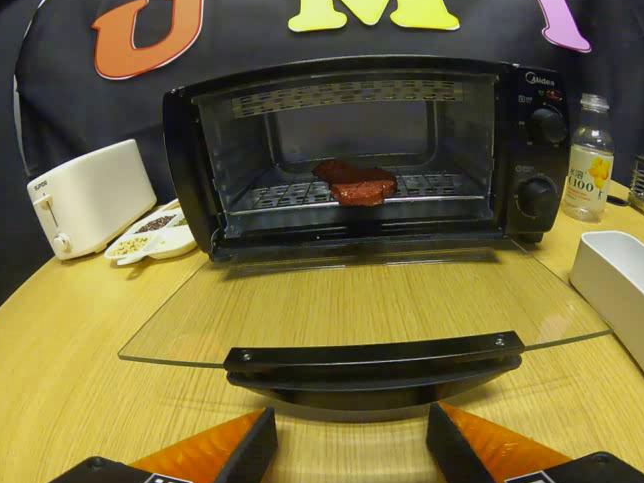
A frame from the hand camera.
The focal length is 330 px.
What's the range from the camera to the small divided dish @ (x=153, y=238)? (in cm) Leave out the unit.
36.1

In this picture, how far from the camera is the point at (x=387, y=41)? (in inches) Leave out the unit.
18.4

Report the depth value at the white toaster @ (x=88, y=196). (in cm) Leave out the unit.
35.8

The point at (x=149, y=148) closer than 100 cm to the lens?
Yes

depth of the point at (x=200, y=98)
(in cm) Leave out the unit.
22.0

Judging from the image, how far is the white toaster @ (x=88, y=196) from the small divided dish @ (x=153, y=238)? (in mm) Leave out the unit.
140

